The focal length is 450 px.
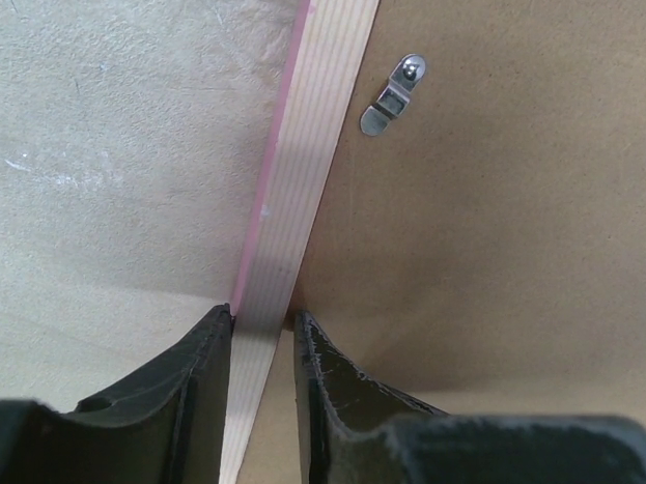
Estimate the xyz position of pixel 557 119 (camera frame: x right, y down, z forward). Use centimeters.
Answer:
(6.9, -3.6, 13.7)

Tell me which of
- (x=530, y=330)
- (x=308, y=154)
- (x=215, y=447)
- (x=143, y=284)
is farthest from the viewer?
(x=530, y=330)

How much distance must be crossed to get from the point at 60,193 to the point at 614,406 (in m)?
0.247

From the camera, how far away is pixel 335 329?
16.5 centimetres

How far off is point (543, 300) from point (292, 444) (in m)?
0.120

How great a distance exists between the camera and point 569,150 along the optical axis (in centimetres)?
14.3

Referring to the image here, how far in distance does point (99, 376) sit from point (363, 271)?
10.7 cm

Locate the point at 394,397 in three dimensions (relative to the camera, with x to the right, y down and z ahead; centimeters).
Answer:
(1.3, 2.8, 8.0)

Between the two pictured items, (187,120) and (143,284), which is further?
(143,284)

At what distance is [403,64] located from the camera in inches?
4.76

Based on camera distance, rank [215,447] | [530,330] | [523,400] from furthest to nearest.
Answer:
[523,400]
[530,330]
[215,447]

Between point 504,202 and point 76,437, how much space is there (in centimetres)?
13.9

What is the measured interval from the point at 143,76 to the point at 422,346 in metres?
0.135

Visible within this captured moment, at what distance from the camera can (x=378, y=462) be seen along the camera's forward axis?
39 mm

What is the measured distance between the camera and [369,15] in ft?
0.361

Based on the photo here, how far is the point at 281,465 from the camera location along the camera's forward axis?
0.203m

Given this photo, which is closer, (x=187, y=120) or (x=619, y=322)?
(x=187, y=120)

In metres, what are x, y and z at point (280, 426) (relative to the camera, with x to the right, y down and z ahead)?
(-0.019, 0.079, 0.189)

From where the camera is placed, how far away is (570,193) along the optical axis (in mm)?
150

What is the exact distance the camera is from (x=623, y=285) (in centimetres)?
17.5

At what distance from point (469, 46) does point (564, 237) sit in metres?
0.077

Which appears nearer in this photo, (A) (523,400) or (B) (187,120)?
(B) (187,120)

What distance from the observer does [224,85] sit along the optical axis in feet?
0.384
